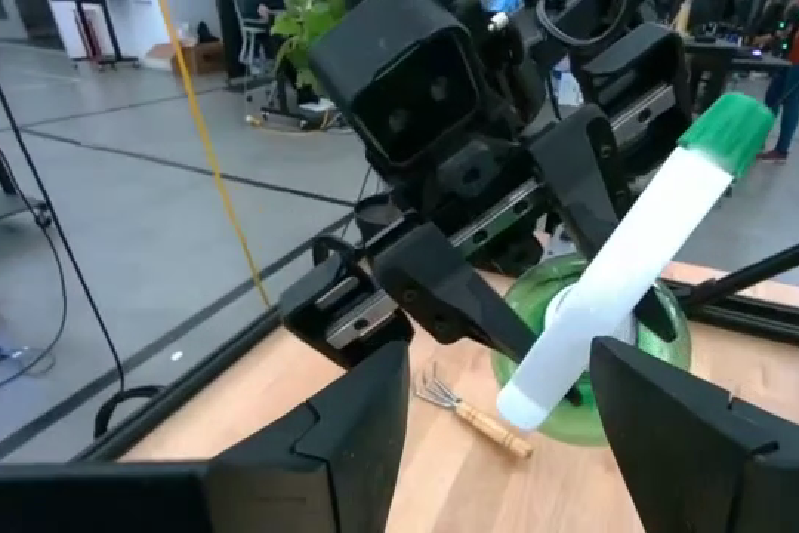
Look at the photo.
tcp to the wooden handle along the approach axis, how far
A rough figure will do. Spell it out. Thirty-two centimetres.
how much up/down does the arm need to go, in the gripper's own frame, to face the wooden handle straight on
A rough figure will do. Spell it out. Down twenty-six centimetres.
